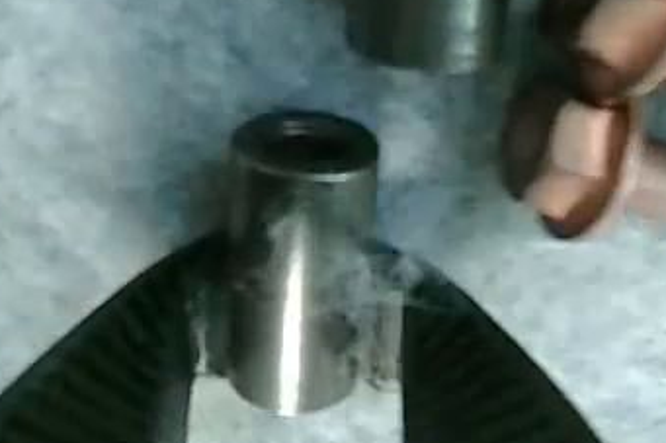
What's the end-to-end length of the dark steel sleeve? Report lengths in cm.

about 3.6 cm

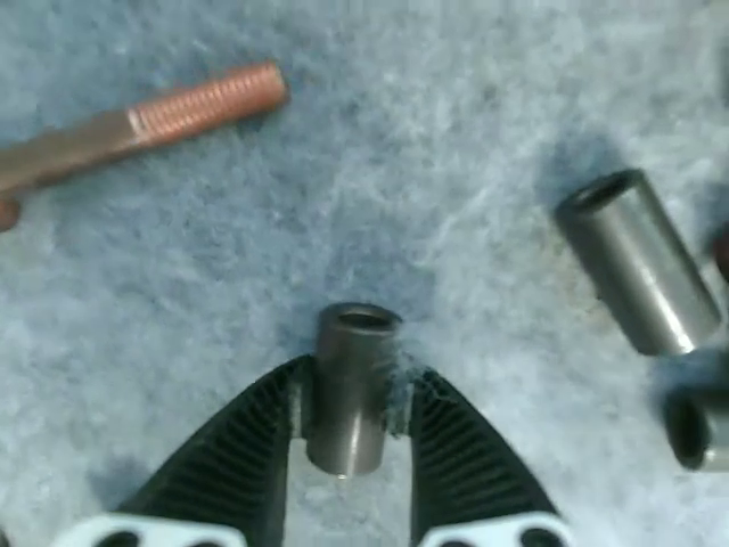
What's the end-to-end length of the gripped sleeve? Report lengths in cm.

about 3.7 cm

